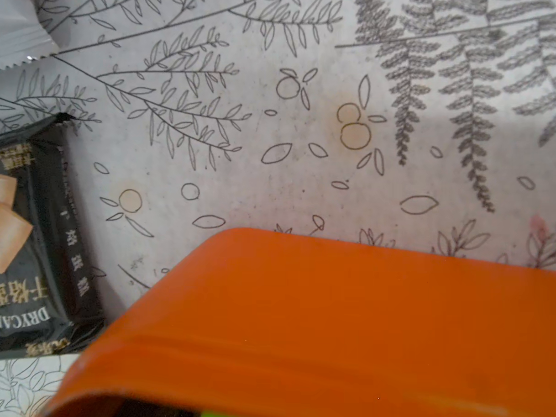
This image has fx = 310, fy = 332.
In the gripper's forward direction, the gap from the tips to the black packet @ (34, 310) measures 0.9 cm.
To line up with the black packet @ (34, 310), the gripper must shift left.
